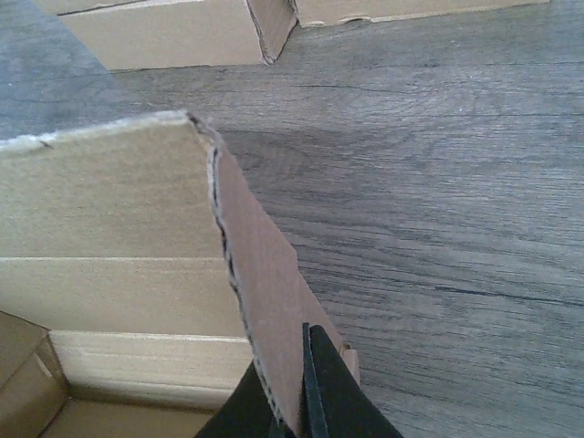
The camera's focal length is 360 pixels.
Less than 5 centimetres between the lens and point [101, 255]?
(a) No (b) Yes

a

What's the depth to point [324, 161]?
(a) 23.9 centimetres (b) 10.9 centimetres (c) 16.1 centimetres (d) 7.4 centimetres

a

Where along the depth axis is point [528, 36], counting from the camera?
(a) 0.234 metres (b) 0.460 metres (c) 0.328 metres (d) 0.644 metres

a

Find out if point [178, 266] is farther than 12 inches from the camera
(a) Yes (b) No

b

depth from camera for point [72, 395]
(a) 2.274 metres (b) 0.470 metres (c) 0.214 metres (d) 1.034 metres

c

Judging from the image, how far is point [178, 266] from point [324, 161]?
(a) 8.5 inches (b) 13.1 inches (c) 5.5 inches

c

